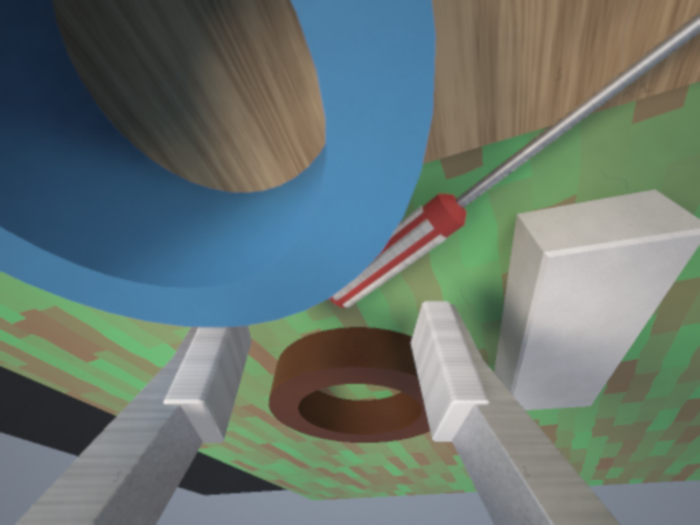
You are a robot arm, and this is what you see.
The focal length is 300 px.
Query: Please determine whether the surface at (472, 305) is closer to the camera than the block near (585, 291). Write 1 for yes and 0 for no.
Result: 0
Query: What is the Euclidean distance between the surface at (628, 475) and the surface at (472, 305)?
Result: 38.7 cm
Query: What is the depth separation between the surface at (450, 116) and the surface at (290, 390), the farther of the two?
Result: 7.6 cm
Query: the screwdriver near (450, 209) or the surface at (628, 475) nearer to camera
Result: the screwdriver near (450, 209)
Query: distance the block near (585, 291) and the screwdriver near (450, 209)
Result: 5.8 cm
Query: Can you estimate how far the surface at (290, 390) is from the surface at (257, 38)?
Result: 15.8 cm
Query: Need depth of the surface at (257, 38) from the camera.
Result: 7.9 cm
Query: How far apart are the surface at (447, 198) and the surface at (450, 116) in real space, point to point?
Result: 2.5 cm
